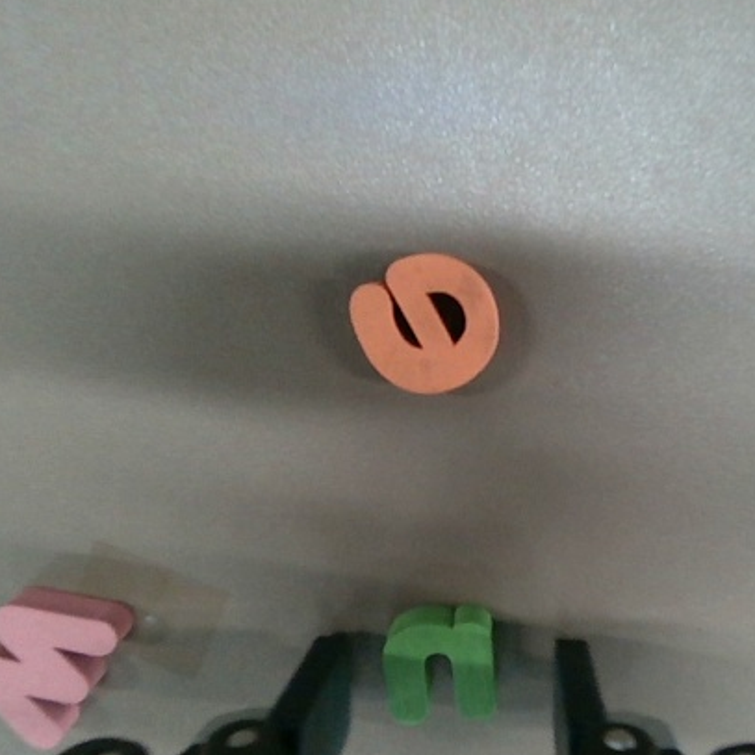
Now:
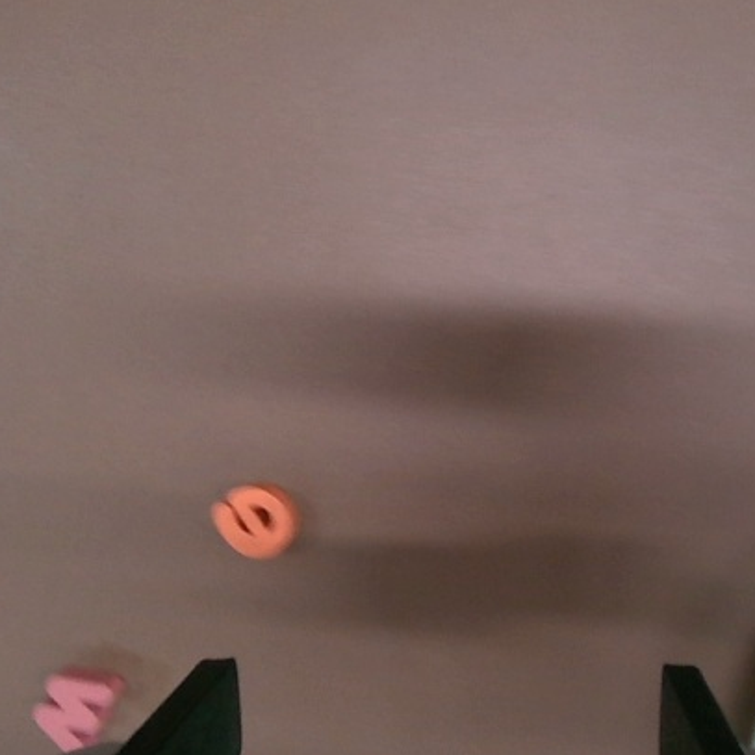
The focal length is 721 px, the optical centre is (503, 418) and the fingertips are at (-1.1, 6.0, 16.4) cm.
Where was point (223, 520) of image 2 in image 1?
[370, 316]
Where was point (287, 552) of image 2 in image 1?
[469, 393]
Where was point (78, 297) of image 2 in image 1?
out of view
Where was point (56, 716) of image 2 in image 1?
[10, 677]
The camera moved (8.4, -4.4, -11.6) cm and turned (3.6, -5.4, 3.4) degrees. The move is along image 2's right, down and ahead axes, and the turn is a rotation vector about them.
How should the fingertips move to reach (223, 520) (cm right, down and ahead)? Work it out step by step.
Same point in image 1: (370, 316)
Lens distortion: small
Without the rotation = (370, 316) rotated by (-3.6, 5.4, -3.4) degrees = (436, 369)
Parallax in x = 436 - 223 = 213 px
Pixels from centre = 436 - 503 = -67 px
Depth = (focal length * move right - pixels from centre * move ahead) / parallax = (721 * 8.4 - (-67) * (-11.6)) / 213 = (6056.4 - 777.2) / 213 = 5279.2 / 213 = 24.8 cm
Right of the camera = (x - centre x) * depth / focal length = (223 - 503) * 24.8 / 721 = -9.6 cm
Down from the camera = (y - centre y) * depth / focal length = (520 - 418) * 24.8 / 721 = 3.5 cm
Offset = (right, down, depth) - fingertips = (-9.6, 3.5, 24.8) - (-1.1, 6.0, 16.4) = (-8.5, -2.5, 8.4) cm
Between the fingers? no
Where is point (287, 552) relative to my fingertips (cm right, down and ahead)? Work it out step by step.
Same point in image 1: (469, 393)
Lens distortion: small
Without the rotation = (469, 393) rotated by (-3.6, 5.4, -3.4) degrees = (537, 438)
Parallax in x = 537 - 287 = 250 px
Pixels from centre = 537 - 503 = 34 px
Depth = (focal length * move right - pixels from centre * move ahead) / parallax = (721 * 8.4 - 34 * (-11.6)) / 250 = (6056.4 - (-394.4)) / 250 = 6450.8 / 250 = 25.8 cm
Right of the camera = (x - centre x) * depth / focal length = (287 - 503) * 25.8 / 721 = -7.7 cm
Down from the camera = (y - centre y) * depth / focal length = (552 - 418) * 25.8 / 721 = 4.8 cm
Offset = (right, down, depth) - fingertips = (-7.7, 4.8, 25.8) - (-1.1, 6.0, 16.4) = (-6.6, -1.2, 9.4) cm
Between the fingers? no
